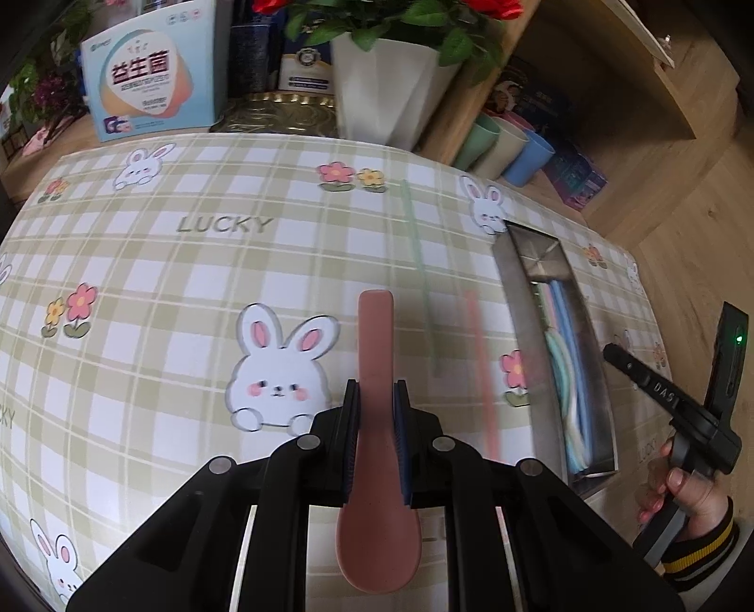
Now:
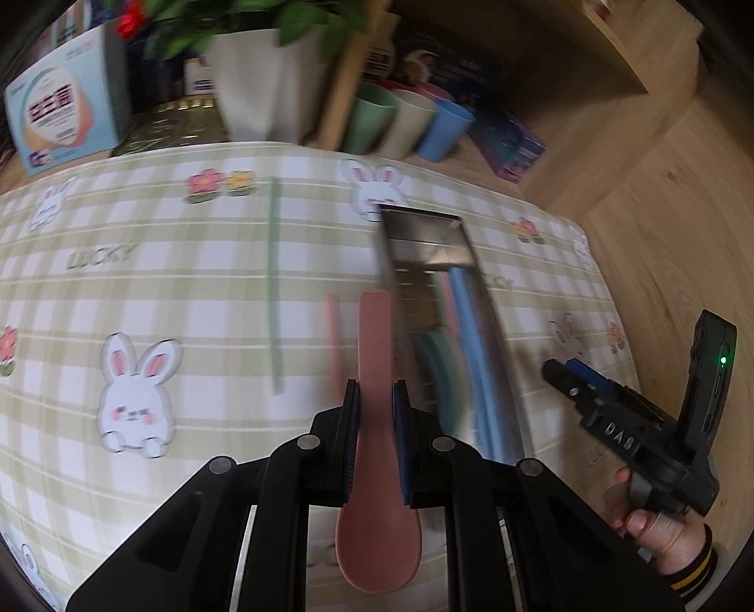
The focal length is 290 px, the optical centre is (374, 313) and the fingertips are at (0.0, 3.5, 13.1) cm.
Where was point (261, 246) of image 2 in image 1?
[405, 241]
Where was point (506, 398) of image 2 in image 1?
[592, 390]
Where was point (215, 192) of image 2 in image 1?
[350, 185]
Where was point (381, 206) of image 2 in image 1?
[505, 222]
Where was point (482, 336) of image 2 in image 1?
[575, 339]
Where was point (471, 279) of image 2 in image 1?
[566, 292]
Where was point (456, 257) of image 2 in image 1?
[552, 271]
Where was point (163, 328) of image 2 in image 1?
[315, 304]
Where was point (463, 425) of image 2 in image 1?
[571, 410]
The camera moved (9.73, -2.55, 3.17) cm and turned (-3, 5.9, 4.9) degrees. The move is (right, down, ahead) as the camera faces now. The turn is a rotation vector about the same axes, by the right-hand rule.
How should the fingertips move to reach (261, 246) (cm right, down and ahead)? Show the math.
Same point in image 1: (405, 241)
Lens distortion: too large to triangulate
Depth by eye ≈ 24.2 cm
Right of the camera ≈ -10.2 cm
Down from the camera ≈ -6.0 cm
Offset = (right, down, depth) − fingertips = (-10.2, -6.0, 24.2) − (0.0, 3.5, 13.1) = (-10.2, -9.5, 11.1) cm
Is that point where the fingertips would close? no
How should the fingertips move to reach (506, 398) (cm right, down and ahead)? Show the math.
Same point in image 1: (592, 390)
Lens distortion: too large to triangulate
Depth by eye ≈ 21.8 cm
Right of the camera ≈ 11.0 cm
Down from the camera ≈ 7.2 cm
Offset = (right, down, depth) − fingertips = (11.0, 7.2, 21.8) − (0.0, 3.5, 13.1) = (11.0, 3.7, 8.7) cm
Is that point where the fingertips would close? no
